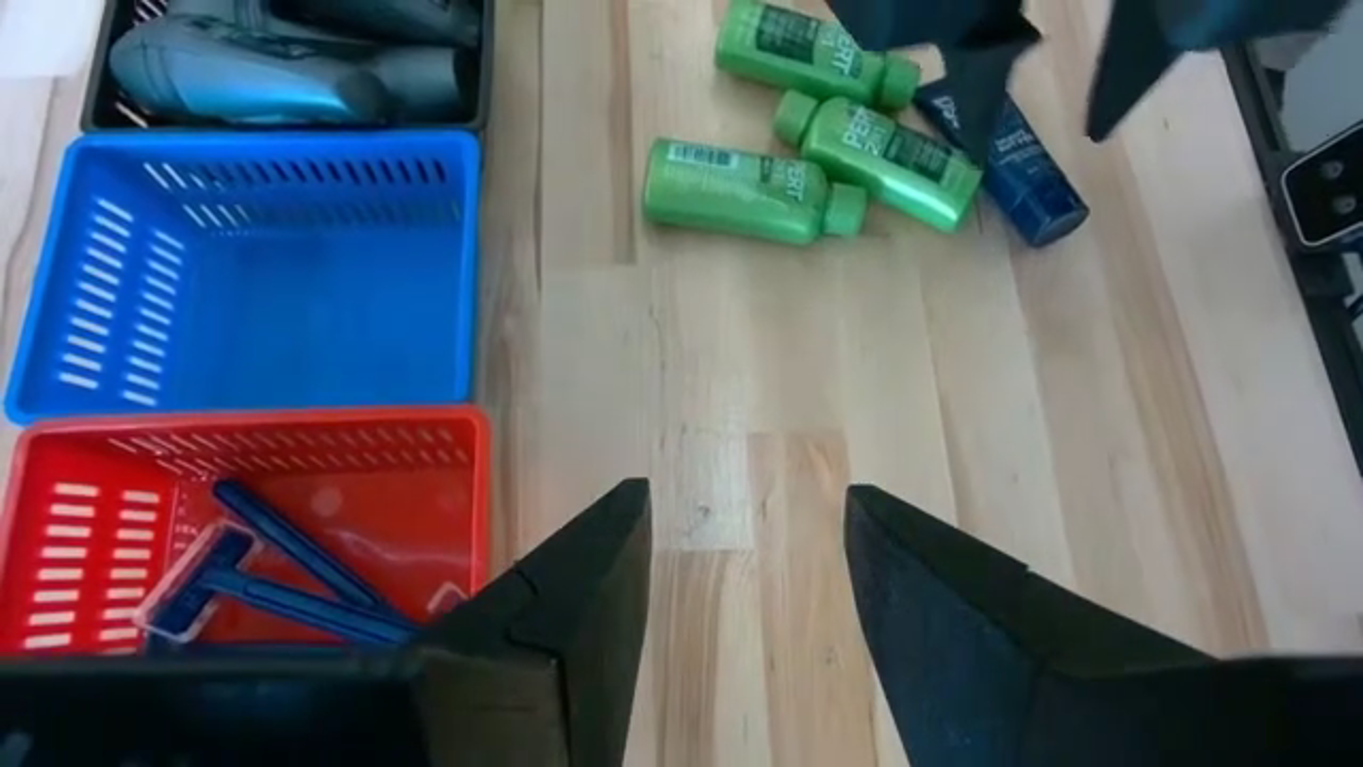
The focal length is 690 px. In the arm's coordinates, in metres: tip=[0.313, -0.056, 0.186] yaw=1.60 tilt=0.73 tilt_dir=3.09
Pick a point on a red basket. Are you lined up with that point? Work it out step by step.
Red basket: at (258, 461)
Going straight down, the gripper lands at: (686, 603)
Error right in the picture ≈ -0.166 m
Error up in the picture ≈ 0.050 m
Picture right, in the arm's axes = (cos(yaw), sin(yaw)) = (cos(1.60), sin(1.60)) = (-0.029, 1.000)
Picture up, in the arm's axes = (-sin(yaw), cos(yaw)) = (-1.000, -0.029)
Move = error right * picture right + error up * picture up = -0.166 * (-0.029, 1.000) + 0.050 * (-1.000, -0.029) = (-0.045, -0.167) m
New position = tip + move = (0.313, -0.056) + (-0.045, -0.167) = (0.268, -0.223) m
Distance to move = sqrt((-0.045)^2 + (-0.167)^2) = 0.173 m
Lined up (within 0.02 m)? 0.173 >= 0.02, so no
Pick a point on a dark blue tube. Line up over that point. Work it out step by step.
Dark blue tube: at (1019, 158)
Going straight down, the gripper lands at: (686, 603)
Error right in the picture ≈ 0.152 m
Error up in the picture ≈ 0.193 m
Picture right, in the arm's axes = (cos(yaw), sin(yaw)) = (cos(1.60), sin(1.60)) = (-0.029, 1.000)
Picture up, in the arm's axes = (-sin(yaw), cos(yaw)) = (-1.000, -0.029)
Move = error right * picture right + error up * picture up = 0.152 * (-0.029, 1.000) + 0.193 * (-1.000, -0.029) = (-0.197, 0.146) m
New position = tip + move = (0.313, -0.056) + (-0.197, 0.146) = (0.116, 0.090) m
Distance to move = sqrt((-0.197)^2 + 0.146^2) = 0.245 m
Lined up before moving (within 0.02 m)? 0.245 >= 0.02, so no
